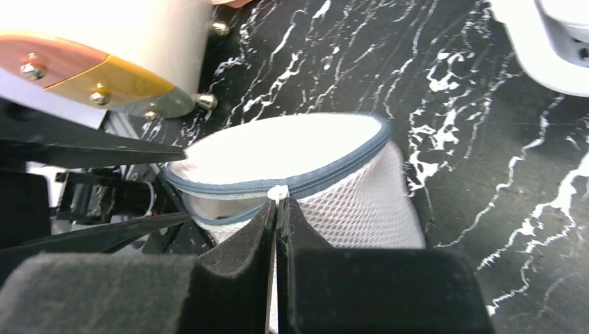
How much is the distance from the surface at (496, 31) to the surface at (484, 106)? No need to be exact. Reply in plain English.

Around 7 cm.

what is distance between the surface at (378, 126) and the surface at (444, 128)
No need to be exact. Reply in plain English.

13 cm

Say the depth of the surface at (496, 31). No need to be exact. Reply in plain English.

27 cm, roughly.

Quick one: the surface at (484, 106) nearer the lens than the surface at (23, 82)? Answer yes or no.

Yes

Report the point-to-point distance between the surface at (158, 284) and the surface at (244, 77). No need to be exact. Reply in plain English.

Somewhere around 45 cm.

